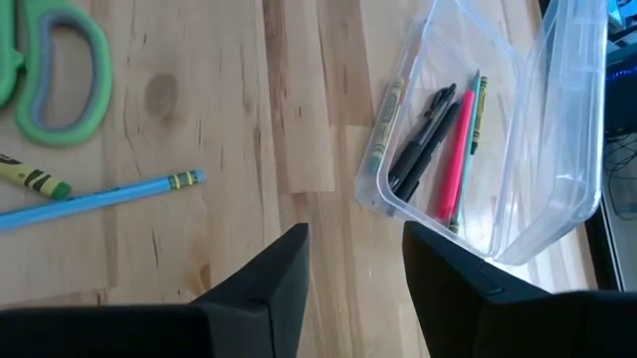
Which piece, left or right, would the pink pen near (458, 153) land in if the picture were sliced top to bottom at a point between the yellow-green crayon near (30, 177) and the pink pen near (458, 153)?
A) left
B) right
B
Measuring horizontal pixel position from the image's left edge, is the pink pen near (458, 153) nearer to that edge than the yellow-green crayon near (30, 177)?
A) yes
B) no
B
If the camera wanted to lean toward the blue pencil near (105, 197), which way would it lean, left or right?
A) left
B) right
A
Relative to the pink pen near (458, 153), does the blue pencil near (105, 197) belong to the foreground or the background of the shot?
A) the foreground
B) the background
A
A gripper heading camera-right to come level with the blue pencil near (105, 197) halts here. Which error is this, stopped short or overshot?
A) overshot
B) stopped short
A
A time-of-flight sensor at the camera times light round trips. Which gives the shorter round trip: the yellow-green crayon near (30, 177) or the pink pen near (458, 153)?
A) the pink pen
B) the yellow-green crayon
B
